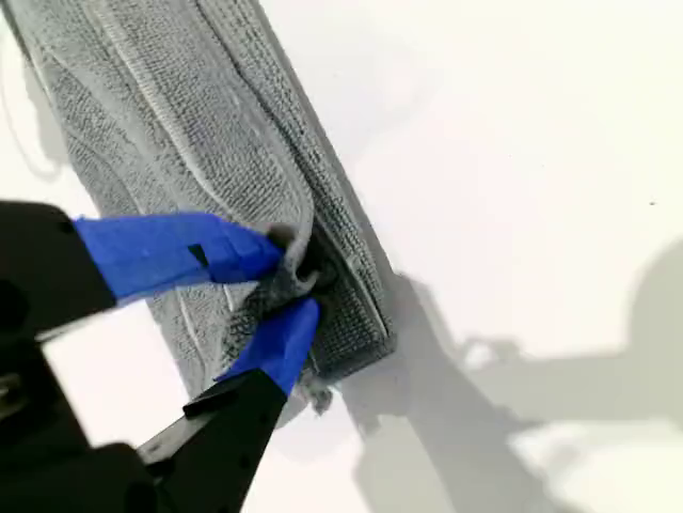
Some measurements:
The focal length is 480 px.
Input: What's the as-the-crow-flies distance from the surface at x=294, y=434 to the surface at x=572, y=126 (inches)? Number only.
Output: 6.0
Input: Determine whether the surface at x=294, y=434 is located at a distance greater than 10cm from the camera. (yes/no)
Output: Yes
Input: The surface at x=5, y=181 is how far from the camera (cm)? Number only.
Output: 28.7
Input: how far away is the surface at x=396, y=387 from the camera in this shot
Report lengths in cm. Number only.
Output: 16.6
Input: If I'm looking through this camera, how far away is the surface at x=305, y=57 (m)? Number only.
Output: 0.150
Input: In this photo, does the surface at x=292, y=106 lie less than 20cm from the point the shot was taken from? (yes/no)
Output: Yes
